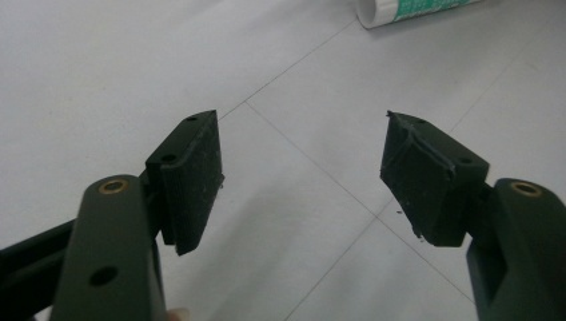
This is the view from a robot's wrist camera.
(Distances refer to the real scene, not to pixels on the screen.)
**Question:** Calculate the distance from the spot at pixel (143,187) to the spot at pixel (342,135). Roughly is fine.
**Answer:** The 3D distance between the spot at pixel (143,187) and the spot at pixel (342,135) comes to 104mm.

**Question:** Please compute the straight-line distance between the spot at pixel (433,66) and the spot at pixel (259,194). Roughly is fine.
**Answer:** distance from the spot at pixel (433,66) to the spot at pixel (259,194) is roughly 131mm

**Question:** depth of the spot at pixel (259,194)
Roughly is fine.
**Answer:** The z-distance from the camera to the spot at pixel (259,194) is 138mm.

**Question:** Depth to the spot at pixel (359,292), please. Roughly is fine.
**Answer:** Along the camera's viewing axis, the spot at pixel (359,292) is 119mm out.

**Question:** So how far away from us is the spot at pixel (433,66) in this picture? Roughly is fine.
**Answer:** The estimated depth of the spot at pixel (433,66) from the camera is 175mm.

**Question:** quick check: the spot at pixel (342,135) or the spot at pixel (467,23) closer to cam?
**Answer:** Between the spot at pixel (342,135) and the spot at pixel (467,23), the one more in the foreground is the spot at pixel (342,135).

**Question:** please estimate depth for the spot at pixel (143,187)
Roughly is fine.
**Answer:** Relative to the camera, the spot at pixel (143,187) sits at a depth of 77mm.

**Question:** What's the range from the camera to the spot at pixel (526,36)? Roughly is fine.
**Answer:** The photo places the spot at pixel (526,36) at a depth of 186mm.

